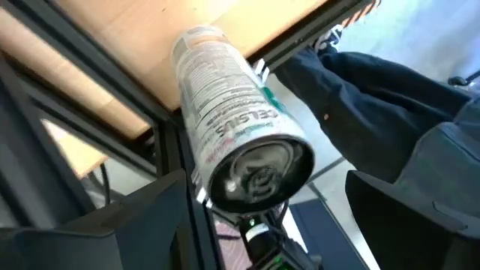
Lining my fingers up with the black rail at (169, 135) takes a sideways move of 0.083 meters to the left.
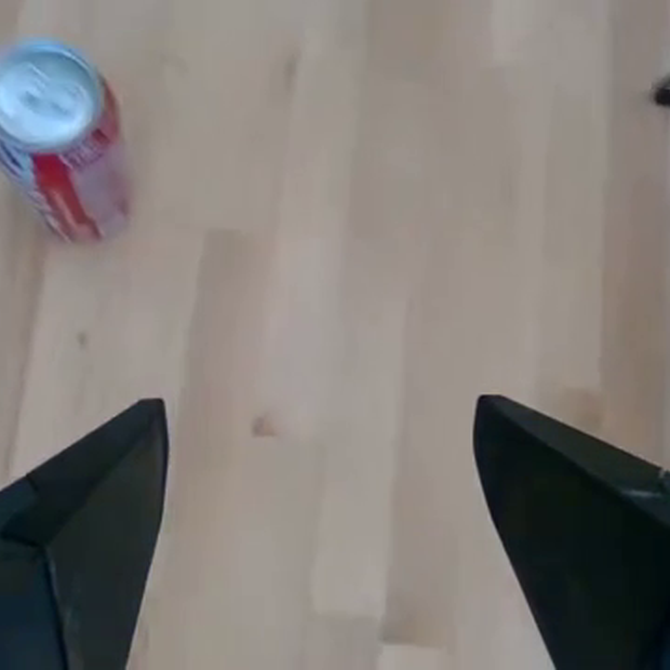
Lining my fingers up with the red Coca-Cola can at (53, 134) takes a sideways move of 0.106 meters to the left.
